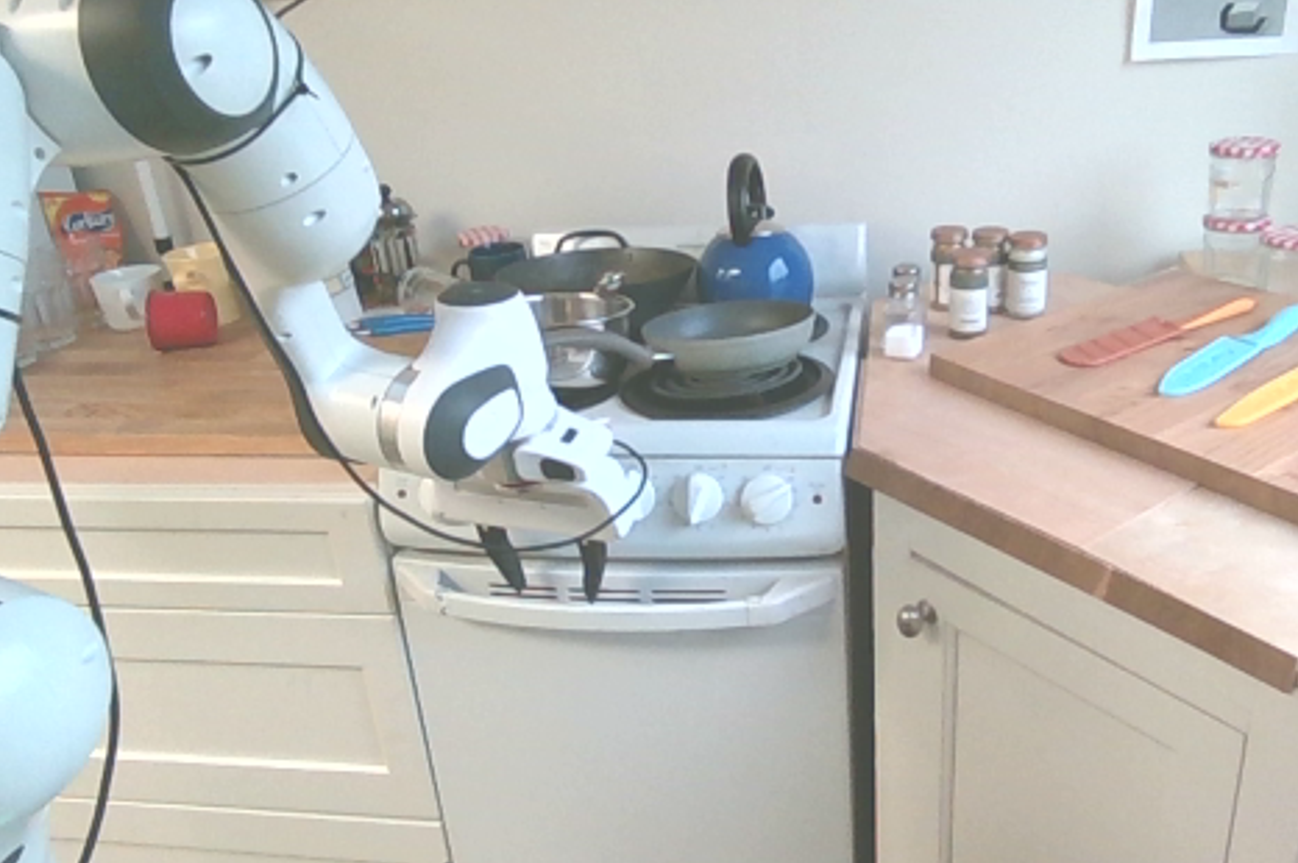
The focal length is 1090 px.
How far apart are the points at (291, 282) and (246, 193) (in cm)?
8.8
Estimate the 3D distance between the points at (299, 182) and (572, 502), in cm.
42.3
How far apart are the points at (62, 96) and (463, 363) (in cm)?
38.8
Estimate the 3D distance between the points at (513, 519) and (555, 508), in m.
0.054
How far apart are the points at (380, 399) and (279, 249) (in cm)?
18.9
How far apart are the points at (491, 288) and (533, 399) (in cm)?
10.5
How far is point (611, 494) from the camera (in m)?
0.988
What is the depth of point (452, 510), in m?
1.069
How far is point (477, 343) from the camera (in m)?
0.890
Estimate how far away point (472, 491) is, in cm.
104.4
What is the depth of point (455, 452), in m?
0.858
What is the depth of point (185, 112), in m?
0.522
